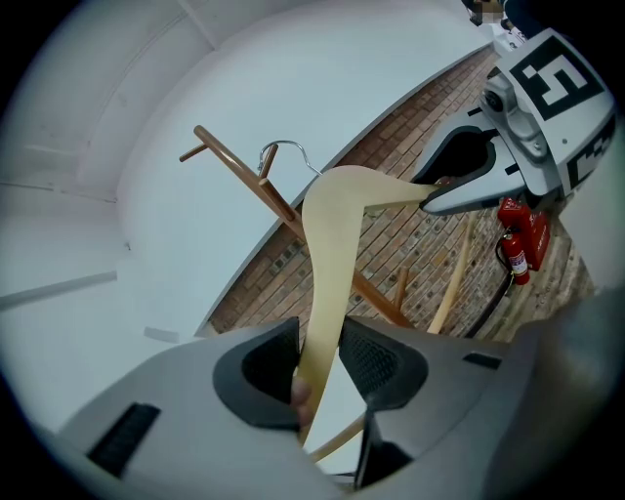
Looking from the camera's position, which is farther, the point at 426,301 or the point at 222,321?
the point at 222,321

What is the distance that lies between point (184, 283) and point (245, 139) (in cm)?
84.8

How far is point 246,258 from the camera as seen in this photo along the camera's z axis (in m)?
0.625

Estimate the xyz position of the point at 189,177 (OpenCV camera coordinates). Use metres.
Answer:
(-0.672, -0.381, 0.613)

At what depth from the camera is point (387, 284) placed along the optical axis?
0.659 m

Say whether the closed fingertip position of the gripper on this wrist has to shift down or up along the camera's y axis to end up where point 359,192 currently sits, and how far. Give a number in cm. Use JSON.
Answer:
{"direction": "up", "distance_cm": 9.4}

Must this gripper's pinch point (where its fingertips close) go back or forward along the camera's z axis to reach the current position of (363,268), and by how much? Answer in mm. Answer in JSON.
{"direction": "forward", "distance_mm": 555}

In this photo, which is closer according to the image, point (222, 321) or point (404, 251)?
point (404, 251)

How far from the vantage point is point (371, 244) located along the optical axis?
2.136ft

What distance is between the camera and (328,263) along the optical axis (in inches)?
3.51

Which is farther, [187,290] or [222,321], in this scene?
[222,321]

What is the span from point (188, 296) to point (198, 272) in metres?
0.194

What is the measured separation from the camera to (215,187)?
23.77 inches

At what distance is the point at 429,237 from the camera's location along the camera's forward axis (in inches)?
24.13

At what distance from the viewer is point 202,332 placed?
29.02 inches

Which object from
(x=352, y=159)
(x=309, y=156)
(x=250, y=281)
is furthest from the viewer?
(x=250, y=281)

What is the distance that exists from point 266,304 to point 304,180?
0.642 m

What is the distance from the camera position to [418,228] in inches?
24.27

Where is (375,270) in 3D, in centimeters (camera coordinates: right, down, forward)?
(28.7, 11.0, 66.0)

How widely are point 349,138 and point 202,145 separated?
52.6 cm

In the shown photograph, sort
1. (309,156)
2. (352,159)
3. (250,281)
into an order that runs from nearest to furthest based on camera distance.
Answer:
(309,156)
(352,159)
(250,281)

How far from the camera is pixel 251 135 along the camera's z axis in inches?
21.97

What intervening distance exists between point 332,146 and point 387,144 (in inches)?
12.03

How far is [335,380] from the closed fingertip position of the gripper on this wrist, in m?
0.663

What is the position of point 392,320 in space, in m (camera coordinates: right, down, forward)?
(0.155, 0.147, 0.257)

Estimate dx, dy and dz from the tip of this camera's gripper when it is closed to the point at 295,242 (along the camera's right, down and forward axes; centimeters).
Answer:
(-9.8, -7.7, 58.2)
